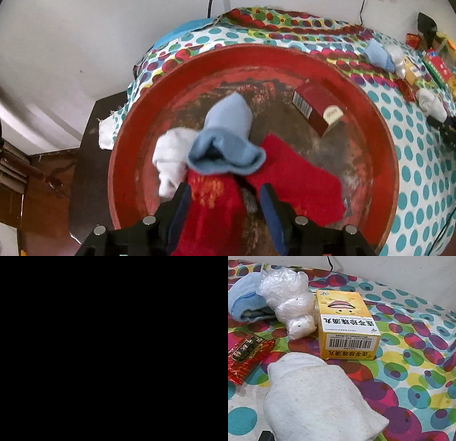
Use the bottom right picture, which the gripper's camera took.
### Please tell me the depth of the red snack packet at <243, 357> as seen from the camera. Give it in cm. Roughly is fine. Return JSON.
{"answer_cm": 14}

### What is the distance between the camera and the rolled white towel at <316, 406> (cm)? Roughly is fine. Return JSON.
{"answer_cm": 9}

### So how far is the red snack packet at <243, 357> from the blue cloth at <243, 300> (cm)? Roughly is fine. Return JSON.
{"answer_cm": 7}

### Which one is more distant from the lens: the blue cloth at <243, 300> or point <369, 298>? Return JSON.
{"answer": "point <369, 298>"}

